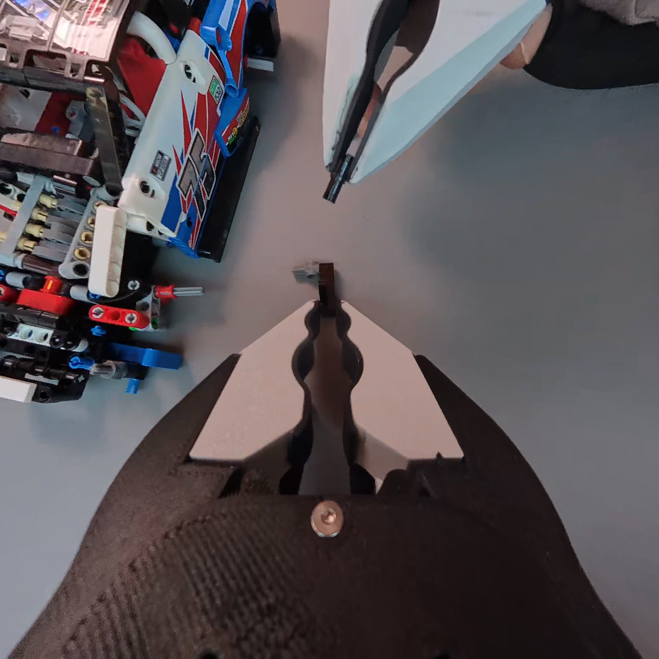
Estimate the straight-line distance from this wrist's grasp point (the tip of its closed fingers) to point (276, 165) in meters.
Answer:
0.097

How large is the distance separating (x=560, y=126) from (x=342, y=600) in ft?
0.861

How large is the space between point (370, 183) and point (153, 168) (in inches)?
4.56

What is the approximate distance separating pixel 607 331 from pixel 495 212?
0.296ft

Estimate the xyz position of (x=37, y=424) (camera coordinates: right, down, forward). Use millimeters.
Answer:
(-152, 50, 144)

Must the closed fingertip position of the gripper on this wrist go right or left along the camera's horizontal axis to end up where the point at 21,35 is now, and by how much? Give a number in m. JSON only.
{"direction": "left", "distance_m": 0.116}

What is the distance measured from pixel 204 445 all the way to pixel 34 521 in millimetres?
149

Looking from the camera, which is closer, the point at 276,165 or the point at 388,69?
the point at 276,165

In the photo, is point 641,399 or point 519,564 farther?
point 641,399

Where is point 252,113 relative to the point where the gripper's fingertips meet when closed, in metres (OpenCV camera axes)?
(-0.050, -0.127, 0.029)

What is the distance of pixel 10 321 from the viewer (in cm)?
11.8

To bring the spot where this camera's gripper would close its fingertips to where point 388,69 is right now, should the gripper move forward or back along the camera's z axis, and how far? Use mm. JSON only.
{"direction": "forward", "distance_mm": 47}

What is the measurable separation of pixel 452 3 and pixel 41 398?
0.206 metres

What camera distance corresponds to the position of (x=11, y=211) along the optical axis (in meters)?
0.148

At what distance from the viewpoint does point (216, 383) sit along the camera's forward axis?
84mm

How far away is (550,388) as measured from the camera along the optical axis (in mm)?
147

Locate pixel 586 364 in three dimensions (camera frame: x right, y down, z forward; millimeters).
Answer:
(138, 19, 149)

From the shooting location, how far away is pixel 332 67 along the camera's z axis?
8.6 cm

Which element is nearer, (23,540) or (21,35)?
(21,35)

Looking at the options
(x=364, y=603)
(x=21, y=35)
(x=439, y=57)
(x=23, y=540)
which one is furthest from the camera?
(x=23, y=540)

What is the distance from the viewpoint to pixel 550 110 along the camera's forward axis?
7.07 inches

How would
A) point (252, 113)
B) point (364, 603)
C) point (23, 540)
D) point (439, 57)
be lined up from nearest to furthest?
point (364, 603) → point (439, 57) → point (23, 540) → point (252, 113)

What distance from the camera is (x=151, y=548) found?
4.6 centimetres

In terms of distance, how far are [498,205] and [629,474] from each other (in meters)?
0.158

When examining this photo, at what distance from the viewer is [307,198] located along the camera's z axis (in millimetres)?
169

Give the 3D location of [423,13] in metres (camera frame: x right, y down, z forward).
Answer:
(0.035, -0.118, 0.104)

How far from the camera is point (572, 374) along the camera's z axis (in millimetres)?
148
